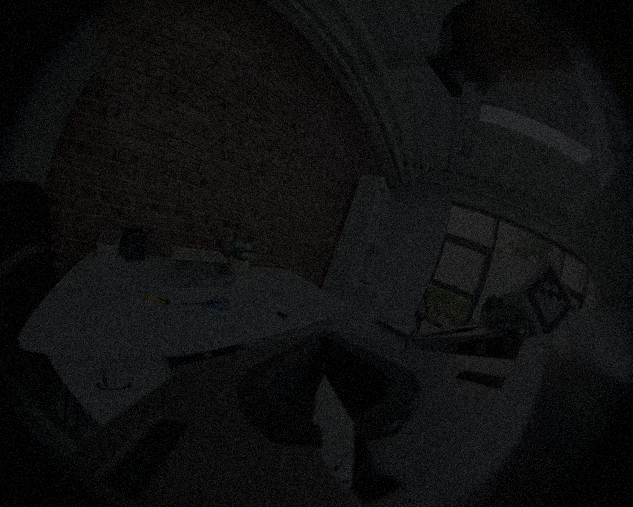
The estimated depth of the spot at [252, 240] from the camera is 93 cm.
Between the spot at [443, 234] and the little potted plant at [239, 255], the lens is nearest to the little potted plant at [239, 255].
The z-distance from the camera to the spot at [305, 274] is 147 cm.
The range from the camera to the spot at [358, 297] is 141 cm.
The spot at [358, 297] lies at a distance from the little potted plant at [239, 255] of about 113 cm.
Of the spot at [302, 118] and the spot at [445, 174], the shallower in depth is the spot at [302, 118].
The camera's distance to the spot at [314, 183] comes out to 116 cm.
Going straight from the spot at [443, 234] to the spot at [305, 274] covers 223 cm.
